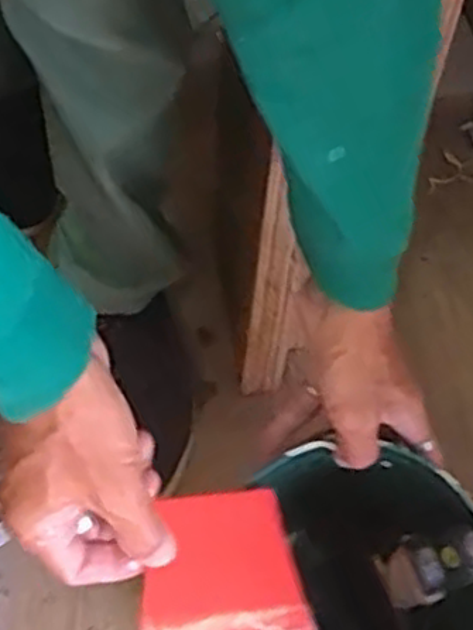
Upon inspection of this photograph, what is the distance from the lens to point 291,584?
1.664 ft

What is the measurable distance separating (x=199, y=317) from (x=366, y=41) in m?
0.58

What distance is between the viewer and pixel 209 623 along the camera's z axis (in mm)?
469

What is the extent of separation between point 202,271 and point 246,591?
18.43 inches

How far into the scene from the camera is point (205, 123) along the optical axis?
2.658 ft

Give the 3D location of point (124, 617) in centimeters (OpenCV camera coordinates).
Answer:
(-8.7, 23.8, 72.6)

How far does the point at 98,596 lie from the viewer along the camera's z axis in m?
0.73

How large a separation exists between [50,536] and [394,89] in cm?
25.6

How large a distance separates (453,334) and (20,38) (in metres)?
0.49

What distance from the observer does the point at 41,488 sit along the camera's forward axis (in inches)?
15.95

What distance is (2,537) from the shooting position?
78.8 centimetres

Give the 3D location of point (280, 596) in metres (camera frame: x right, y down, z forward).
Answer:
(0.025, 0.155, 0.500)

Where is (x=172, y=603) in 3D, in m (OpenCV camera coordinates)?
(-0.031, 0.144, 0.458)

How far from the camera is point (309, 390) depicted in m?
0.55

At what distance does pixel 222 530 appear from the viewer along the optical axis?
1.601ft

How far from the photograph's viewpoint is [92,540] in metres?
0.45

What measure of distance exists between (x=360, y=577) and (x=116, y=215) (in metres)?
0.34
